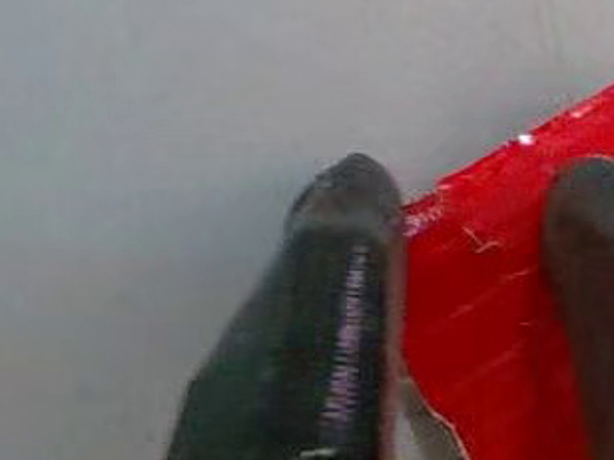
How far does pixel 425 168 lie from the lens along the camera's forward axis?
10.8cm

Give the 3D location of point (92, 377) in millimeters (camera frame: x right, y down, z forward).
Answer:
(-21, 15, 88)

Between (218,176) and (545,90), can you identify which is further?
(545,90)

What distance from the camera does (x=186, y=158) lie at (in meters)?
0.094

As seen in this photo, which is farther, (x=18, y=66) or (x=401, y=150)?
(x=401, y=150)

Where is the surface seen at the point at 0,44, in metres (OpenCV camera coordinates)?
(-0.031, -0.019, 0.086)

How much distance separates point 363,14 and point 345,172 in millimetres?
24

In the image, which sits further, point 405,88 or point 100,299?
point 405,88

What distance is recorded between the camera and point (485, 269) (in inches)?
4.17

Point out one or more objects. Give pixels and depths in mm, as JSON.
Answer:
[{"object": "flat red foil wrapper", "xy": [505, 349], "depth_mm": 104}]

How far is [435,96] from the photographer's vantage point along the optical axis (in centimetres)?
11.1

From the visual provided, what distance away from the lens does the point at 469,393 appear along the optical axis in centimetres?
10.4

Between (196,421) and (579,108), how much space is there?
0.258 ft

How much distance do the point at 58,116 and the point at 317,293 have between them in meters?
0.035

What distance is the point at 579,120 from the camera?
12.2 centimetres

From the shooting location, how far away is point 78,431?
0.285ft

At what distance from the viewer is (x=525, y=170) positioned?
0.366 ft

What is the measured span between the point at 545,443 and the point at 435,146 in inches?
1.61
